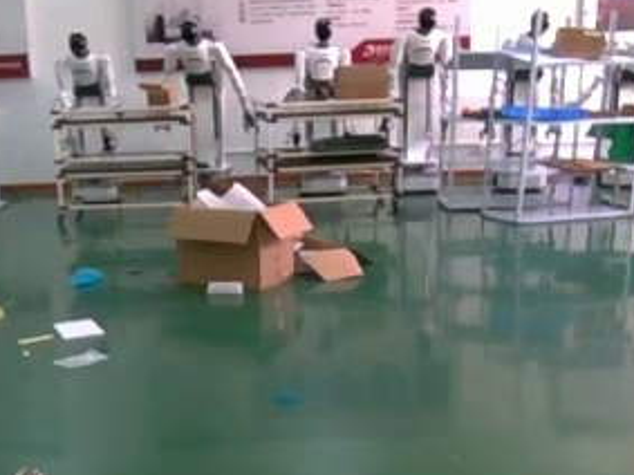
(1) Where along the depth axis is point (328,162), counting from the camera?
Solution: 6.95m
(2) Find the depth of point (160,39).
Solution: 7.66m
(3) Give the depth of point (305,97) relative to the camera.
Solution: 7.40m
